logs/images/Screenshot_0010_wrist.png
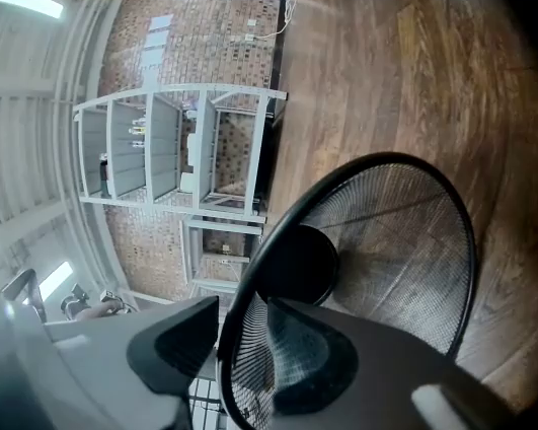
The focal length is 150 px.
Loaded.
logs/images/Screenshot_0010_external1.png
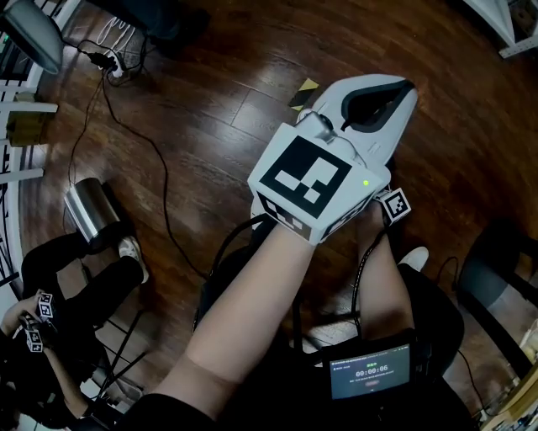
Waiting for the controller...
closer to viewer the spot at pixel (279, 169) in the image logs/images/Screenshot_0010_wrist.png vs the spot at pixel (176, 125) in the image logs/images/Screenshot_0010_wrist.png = spot at pixel (279, 169) in the image logs/images/Screenshot_0010_wrist.png
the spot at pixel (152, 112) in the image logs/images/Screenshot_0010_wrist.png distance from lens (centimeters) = 82.7
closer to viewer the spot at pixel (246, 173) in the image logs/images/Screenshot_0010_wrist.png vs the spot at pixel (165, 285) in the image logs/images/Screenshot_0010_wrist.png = spot at pixel (246, 173) in the image logs/images/Screenshot_0010_wrist.png
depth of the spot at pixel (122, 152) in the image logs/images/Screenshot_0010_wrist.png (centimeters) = 100.7
